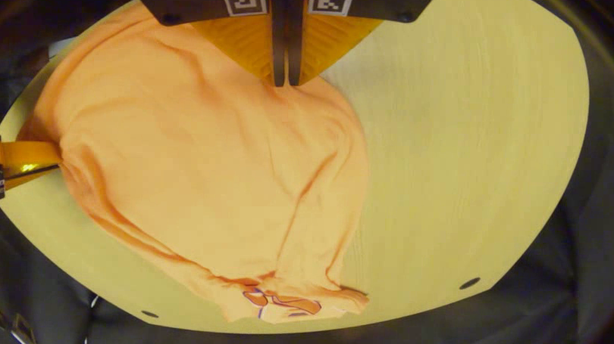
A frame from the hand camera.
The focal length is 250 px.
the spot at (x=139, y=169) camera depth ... 19.6 centimetres
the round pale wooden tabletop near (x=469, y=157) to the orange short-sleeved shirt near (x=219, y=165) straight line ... 25.2 centimetres
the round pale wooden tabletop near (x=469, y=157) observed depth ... 21.7 centimetres
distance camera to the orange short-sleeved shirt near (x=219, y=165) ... 20.2 centimetres
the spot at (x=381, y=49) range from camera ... 15.3 centimetres
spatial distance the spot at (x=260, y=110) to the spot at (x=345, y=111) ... 6.6 centimetres
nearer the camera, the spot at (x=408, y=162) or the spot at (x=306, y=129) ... The spot at (x=306, y=129)
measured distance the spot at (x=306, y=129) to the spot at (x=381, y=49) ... 9.4 centimetres
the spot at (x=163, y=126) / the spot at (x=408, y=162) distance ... 22.2 centimetres
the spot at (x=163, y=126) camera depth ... 17.3 centimetres
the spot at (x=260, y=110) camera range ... 17.5 centimetres
